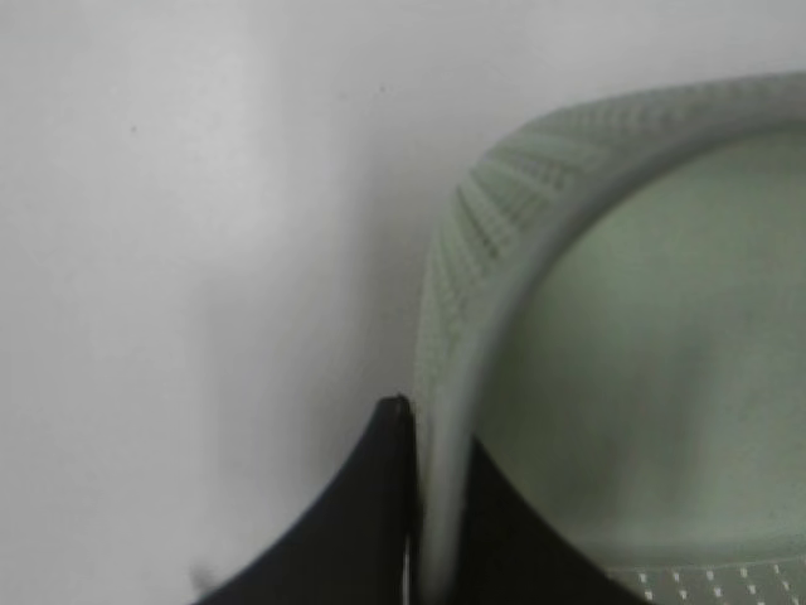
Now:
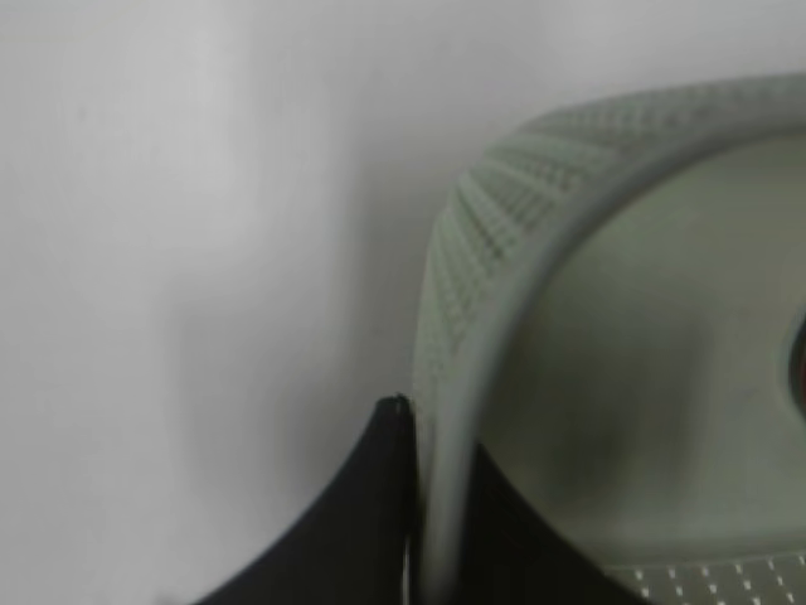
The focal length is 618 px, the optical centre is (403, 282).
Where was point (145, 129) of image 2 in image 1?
[186, 130]
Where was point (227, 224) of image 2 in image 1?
[256, 212]
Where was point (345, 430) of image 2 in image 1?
[360, 395]
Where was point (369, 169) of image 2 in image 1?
[378, 162]
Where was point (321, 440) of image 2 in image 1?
[339, 404]
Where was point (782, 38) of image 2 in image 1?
[736, 41]
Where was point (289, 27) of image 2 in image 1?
[307, 41]
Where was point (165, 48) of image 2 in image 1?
[203, 61]
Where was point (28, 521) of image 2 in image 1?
[81, 480]
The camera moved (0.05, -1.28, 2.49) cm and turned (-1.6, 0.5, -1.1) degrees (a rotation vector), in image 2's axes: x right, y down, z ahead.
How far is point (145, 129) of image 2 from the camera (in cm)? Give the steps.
Match in image 1: (186, 130)
Lens distortion: small
Without the rotation = (186, 130) rotated by (1.6, -0.5, 1.1) degrees = (181, 107)
Disparity in x = 181 - 145 = 36 px
Pixels from centre = 181 - 403 = -222 px
Depth = (focal length * move right - pixels from centre * move ahead) / disparity = (618 * 0.05 - (-222) * 2.49) / 36 = (30.9 - (-552.78)) / 36 = 583.68 / 36 = 16.2 cm
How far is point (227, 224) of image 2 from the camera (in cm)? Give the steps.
Match in image 1: (256, 212)
Lens distortion: small
Without the rotation = (256, 212) rotated by (1.6, -0.5, 1.1) degrees = (251, 191)
Disparity in y = 191 - 224 = -33 px
Pixels from centre = 191 - 282 = -91 px
Depth = (focal length * move down - pixels from centre * move ahead) / disparity = (618 * (-1.28) - (-91) * 2.49) / (-33) = (-791.04 - (-226.59)) / (-33) = -564.45 / (-33) = 17.1 cm
